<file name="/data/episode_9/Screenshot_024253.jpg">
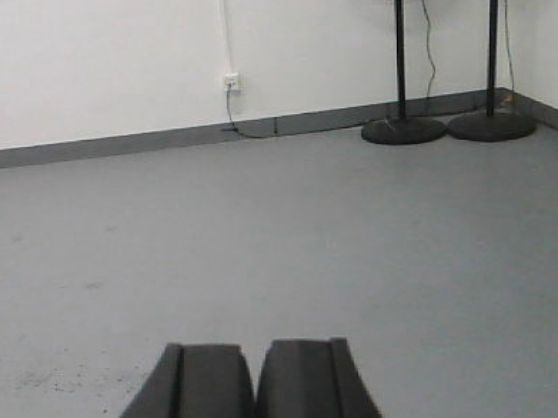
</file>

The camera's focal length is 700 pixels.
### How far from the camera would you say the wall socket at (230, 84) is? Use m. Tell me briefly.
Its depth is about 3.45 m.

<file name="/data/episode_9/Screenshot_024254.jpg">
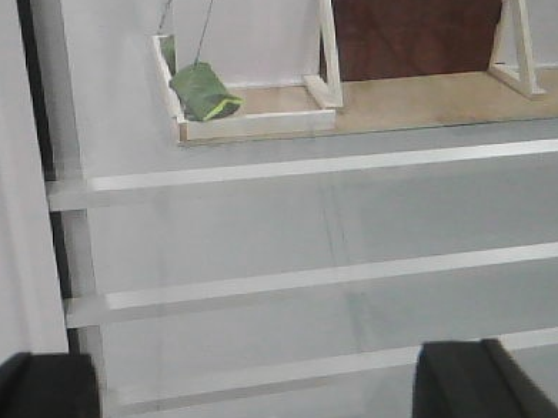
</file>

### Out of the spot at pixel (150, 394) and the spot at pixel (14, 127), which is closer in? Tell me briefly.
The spot at pixel (14, 127), it seems.

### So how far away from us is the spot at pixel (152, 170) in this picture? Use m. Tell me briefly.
It's roughly 0.36 m from the lens.

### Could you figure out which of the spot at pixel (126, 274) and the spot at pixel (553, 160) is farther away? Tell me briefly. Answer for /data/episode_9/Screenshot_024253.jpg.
That would be the spot at pixel (553, 160).

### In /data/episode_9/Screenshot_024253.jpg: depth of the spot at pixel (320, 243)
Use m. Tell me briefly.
2.35 m from the camera.

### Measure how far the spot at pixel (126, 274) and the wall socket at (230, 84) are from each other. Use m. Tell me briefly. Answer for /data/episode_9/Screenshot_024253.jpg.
My estimate is 1.47 m.

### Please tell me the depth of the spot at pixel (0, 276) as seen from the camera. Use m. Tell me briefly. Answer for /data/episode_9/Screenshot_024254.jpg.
Around 0.32 m.

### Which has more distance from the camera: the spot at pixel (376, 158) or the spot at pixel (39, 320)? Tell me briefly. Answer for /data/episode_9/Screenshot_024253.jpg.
My answer is the spot at pixel (376, 158).

